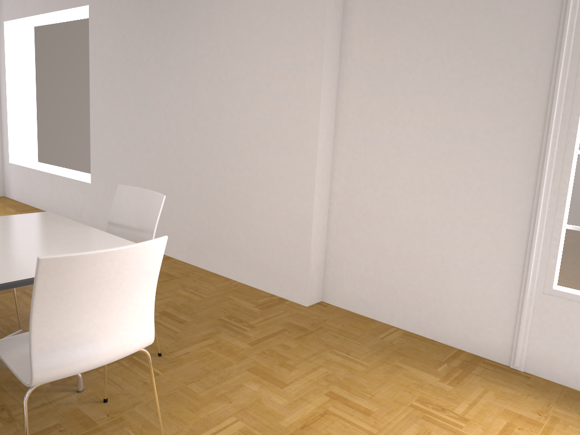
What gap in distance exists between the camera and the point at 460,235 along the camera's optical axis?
3.13 m

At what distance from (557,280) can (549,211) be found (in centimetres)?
40

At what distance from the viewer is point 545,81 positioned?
274 centimetres

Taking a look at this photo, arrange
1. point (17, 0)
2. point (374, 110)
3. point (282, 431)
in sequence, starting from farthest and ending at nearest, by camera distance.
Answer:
point (17, 0), point (374, 110), point (282, 431)

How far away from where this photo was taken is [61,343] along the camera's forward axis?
170cm

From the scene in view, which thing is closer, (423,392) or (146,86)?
(423,392)

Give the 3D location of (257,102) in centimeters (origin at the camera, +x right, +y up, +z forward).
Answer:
(-25, 81, 390)

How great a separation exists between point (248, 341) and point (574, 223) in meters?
2.01

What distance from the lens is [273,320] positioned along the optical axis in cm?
348

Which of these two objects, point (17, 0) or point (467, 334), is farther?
point (17, 0)

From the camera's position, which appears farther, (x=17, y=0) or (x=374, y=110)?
(x=17, y=0)

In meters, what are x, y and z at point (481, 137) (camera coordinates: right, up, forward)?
(1.14, 0.41, 2.99)

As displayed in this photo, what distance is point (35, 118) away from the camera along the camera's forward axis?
7.38 metres

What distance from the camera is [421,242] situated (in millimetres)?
3310

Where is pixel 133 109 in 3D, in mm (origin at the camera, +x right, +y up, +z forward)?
(-1569, 975, 5031)

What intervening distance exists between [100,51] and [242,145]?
7.76 ft

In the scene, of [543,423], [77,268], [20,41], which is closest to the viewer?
[77,268]

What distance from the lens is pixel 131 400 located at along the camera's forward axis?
243 centimetres

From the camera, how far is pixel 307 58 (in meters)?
3.55

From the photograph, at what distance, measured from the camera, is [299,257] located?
12.4 ft

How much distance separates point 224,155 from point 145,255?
2.48 m

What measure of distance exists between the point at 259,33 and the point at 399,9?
1.10 meters

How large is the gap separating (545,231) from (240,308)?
81.7 inches
